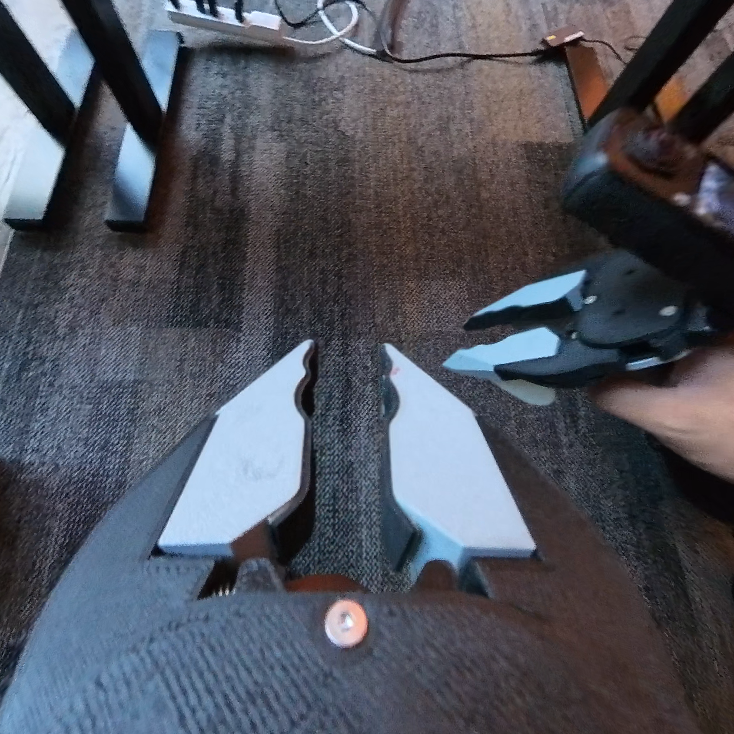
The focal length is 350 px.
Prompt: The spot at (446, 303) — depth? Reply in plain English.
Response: Roughly 71.6 centimeters from the viewpoint.

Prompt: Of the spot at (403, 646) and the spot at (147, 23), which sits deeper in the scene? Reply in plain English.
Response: The spot at (147, 23) is further away.

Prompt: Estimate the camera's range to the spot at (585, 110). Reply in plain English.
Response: 88.1 centimeters or so.

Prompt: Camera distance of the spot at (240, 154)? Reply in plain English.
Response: 78.8 centimeters or so.

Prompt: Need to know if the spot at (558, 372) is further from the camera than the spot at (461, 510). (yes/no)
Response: yes

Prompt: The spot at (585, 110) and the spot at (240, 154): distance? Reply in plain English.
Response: That's roughly 81.7 centimeters.

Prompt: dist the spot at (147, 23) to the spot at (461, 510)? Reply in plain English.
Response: approx 134.4 centimeters

